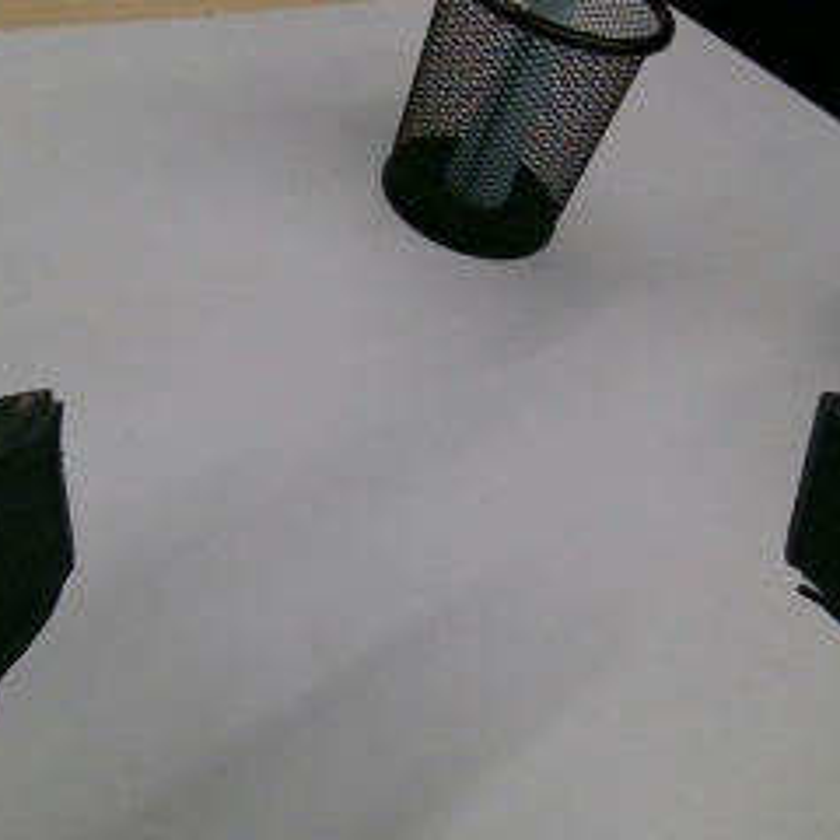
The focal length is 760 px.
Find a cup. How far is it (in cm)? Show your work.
Position in the image: (523, 106)
Endpoints: (415, 81), (599, 138)
Size in pixels = sqrt((599 - 415)^2 + (138 - 81)^2) = 193 px
Real size: about 7.5 cm
Depth = focal length * real size / size in pixels = 760 * 7.5 / 193 = 29.5 cm
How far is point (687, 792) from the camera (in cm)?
20.4
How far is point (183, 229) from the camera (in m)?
0.291
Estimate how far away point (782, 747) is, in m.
0.220
